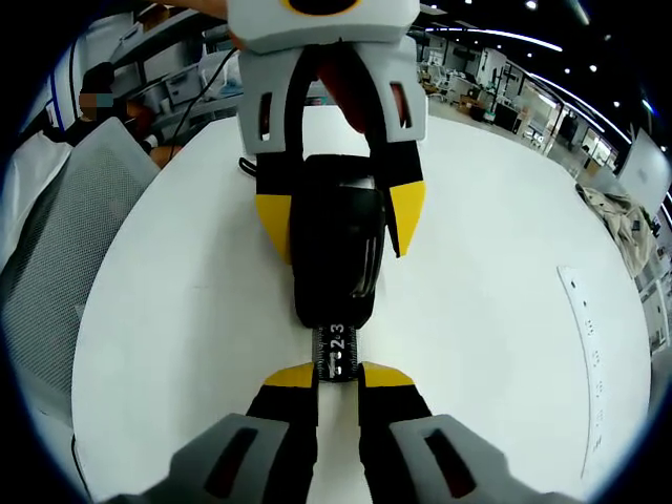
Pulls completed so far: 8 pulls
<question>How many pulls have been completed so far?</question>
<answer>8 pulls have been completed so far.</answer>
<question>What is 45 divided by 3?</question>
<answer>15</answer>
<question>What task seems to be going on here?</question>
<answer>pulling out a tape measure</answer>
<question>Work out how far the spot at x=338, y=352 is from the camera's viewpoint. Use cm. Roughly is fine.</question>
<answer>11 centimeters.</answer>
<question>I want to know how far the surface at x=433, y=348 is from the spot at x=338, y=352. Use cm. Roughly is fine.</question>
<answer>7 centimeters.</answer>
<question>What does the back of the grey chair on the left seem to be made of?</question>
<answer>It seems to be made of mesh fabric.</answer>
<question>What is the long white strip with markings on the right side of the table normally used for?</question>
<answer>It looks like a ruler, which is used for measuring lengths.</answer>
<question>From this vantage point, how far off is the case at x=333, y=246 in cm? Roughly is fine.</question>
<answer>10 centimeters.</answer>
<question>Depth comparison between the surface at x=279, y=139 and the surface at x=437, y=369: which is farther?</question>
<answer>The surface at x=437, y=369.</answer>
